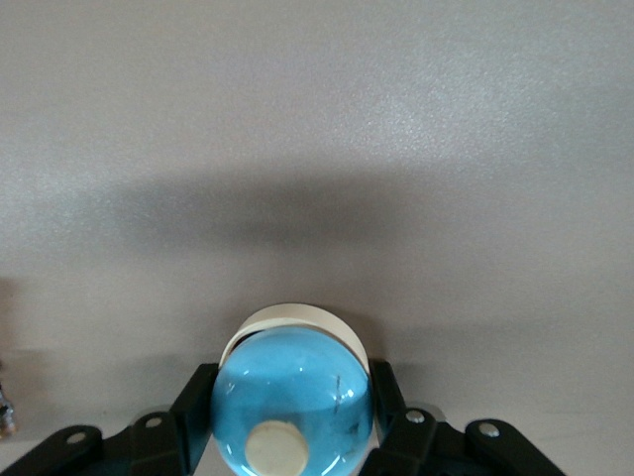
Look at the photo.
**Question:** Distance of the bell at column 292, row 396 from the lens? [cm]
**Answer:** 12.1cm

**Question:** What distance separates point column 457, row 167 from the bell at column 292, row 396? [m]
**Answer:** 0.096m

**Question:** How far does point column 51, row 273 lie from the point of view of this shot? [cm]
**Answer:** 16.1cm

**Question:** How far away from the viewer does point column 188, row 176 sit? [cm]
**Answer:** 14.7cm

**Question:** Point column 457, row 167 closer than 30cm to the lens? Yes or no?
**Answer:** Yes

